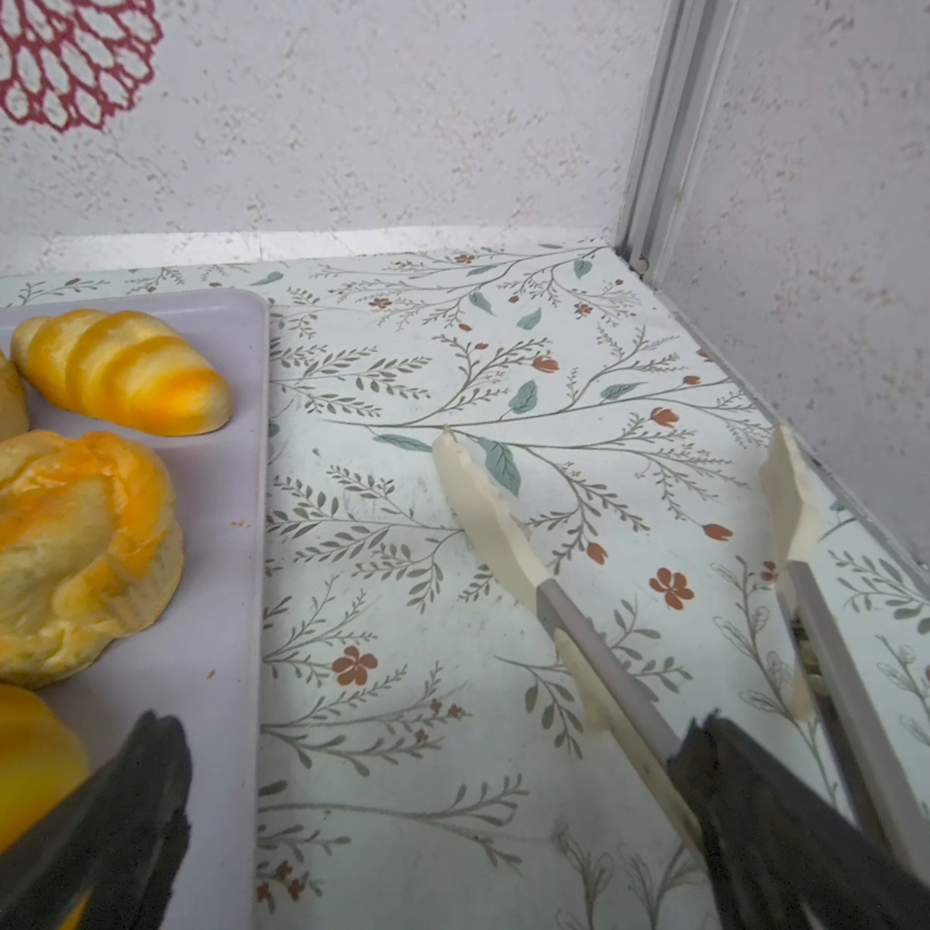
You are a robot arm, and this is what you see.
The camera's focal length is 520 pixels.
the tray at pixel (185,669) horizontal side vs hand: left
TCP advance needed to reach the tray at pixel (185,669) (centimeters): 6.9
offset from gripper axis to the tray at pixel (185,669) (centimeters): left 8.9, down 5.7
